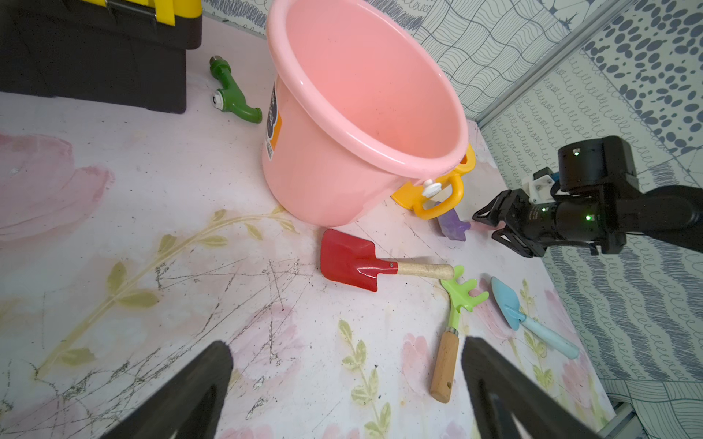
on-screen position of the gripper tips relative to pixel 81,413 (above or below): Above.
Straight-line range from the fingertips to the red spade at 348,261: 0.238 m.
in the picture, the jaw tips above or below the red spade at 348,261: Below.
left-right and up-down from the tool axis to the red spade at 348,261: 0.002 m to the right, 0.116 m down.
